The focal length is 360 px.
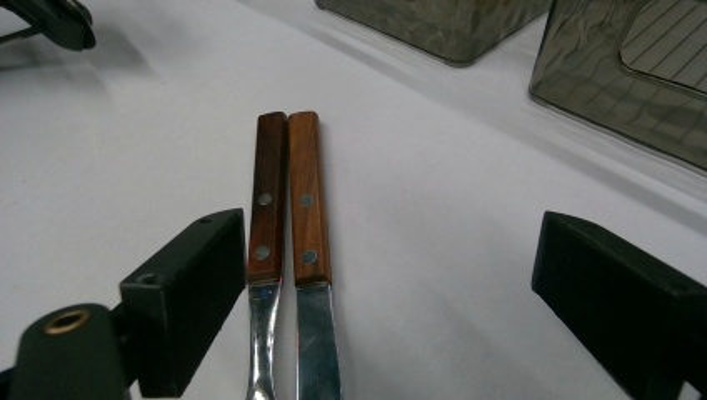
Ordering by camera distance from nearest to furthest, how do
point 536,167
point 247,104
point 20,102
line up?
point 536,167 → point 247,104 → point 20,102

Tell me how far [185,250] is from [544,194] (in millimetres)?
139

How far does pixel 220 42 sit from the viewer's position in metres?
0.271

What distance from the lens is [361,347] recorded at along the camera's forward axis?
0.122m

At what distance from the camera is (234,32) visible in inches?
10.98

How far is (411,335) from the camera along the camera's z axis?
4.81 inches

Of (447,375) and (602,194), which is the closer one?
(447,375)

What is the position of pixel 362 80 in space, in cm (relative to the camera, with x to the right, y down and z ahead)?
(0.6, -7.2, 21.8)

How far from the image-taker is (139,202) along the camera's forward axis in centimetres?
17.8

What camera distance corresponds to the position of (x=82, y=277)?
154mm

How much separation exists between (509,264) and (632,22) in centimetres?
10.4

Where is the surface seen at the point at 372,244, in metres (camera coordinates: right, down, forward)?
(0.008, 0.018, 0.147)

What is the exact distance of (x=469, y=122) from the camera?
18.4cm

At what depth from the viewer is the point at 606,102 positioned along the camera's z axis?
0.530ft

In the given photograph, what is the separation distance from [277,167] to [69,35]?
18.7cm

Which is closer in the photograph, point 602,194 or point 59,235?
point 602,194

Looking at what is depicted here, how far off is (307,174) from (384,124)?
0.055 meters

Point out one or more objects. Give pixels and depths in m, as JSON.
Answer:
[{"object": "wooden-handled fork", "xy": [265, 199], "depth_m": 0.156}, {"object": "wooden-handled knife", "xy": [307, 195], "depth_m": 0.154}]
